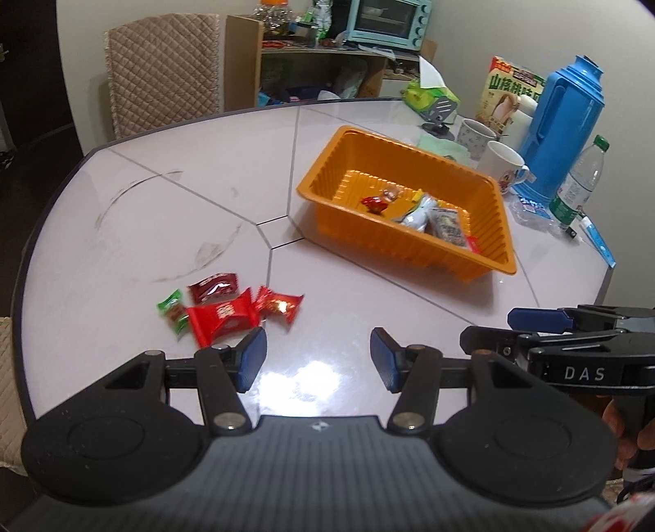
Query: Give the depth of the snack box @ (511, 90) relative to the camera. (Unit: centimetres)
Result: Approximately 57.0 centimetres
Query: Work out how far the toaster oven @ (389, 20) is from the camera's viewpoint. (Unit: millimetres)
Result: Approximately 1047 millimetres
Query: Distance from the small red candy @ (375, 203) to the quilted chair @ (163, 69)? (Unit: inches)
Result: Approximately 38.6 inches
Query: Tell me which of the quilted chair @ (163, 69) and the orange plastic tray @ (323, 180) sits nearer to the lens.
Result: The orange plastic tray
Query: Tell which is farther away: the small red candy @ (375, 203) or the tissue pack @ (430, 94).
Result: The tissue pack
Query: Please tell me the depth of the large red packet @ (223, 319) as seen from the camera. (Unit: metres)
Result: Approximately 0.259 metres
